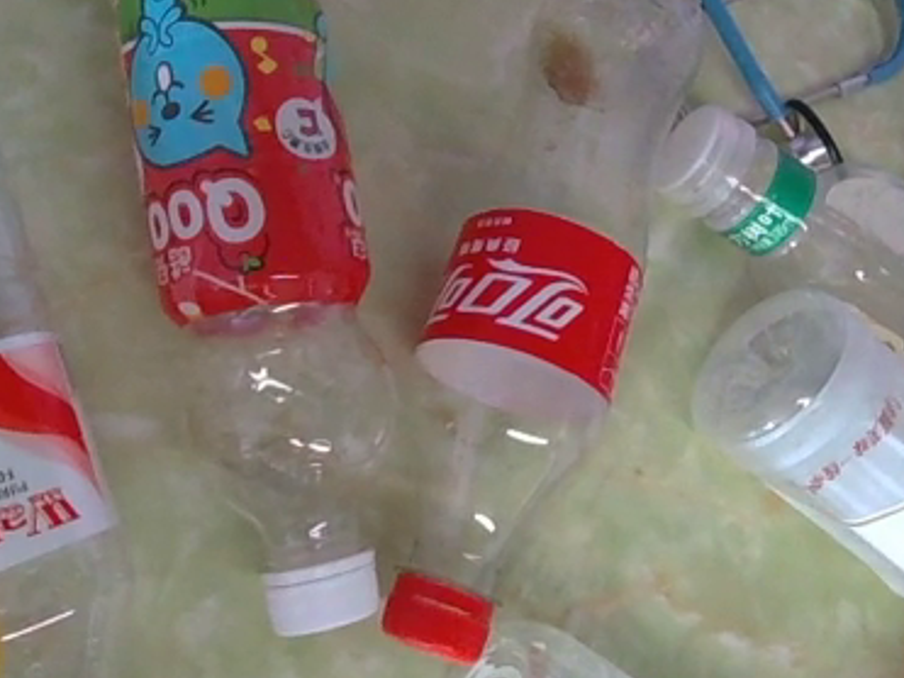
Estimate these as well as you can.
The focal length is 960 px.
For a person facing the camera, which one is on their left, the red-capped plastic bottle at (537, 298) or the green-and-white label at (771, 225)?
(1) the red-capped plastic bottle
(2) the green-and-white label
=> (2)
To get the green-and-white label at (771, 225) out of the picture by the longest sideways route, do I slide it left or right?
(1) left
(2) right
=> (1)
